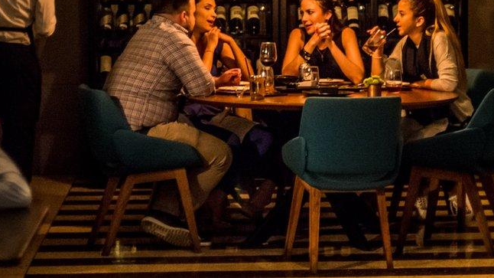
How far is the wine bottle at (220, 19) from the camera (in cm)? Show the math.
Endpoints: (220, 5), (221, 31)
Real size ≈ 18.6 cm
Size in pixels = √((221 - 220)² + (31 - 5)²) = 26 px
Focal length ≈ 980 px
Depth = focal length × real size / size in pixels = 980 × 18.6 / 26 = 701.1 cm
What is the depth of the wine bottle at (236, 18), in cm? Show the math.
Endpoints: (237, 5), (235, 34)
Real size ≈ 21.4 cm
Size in pixels = √((237 - 235)² + (34 - 5)²) = 29 px
Depth = focal length × real size / size in pixels = 980 × 21.4 / 29 = 723.2 cm
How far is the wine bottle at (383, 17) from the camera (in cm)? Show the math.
Endpoints: (384, 3), (384, 28)
Real size ≈ 18.8 cm
Size in pixels = 28 - 3 = 25 px
Depth = focal length × real size / size in pixels = 980 × 18.8 / 25 = 737.0 cm
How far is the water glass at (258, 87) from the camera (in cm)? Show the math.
Endpoints: (257, 74), (258, 100)
Real size ≈ 12.5 cm
Size in pixels = √((258 - 257)² + (100 - 74)²) = 26 px
Depth = focal length × real size / size in pixels = 980 × 12.5 / 26 = 471.2 cm
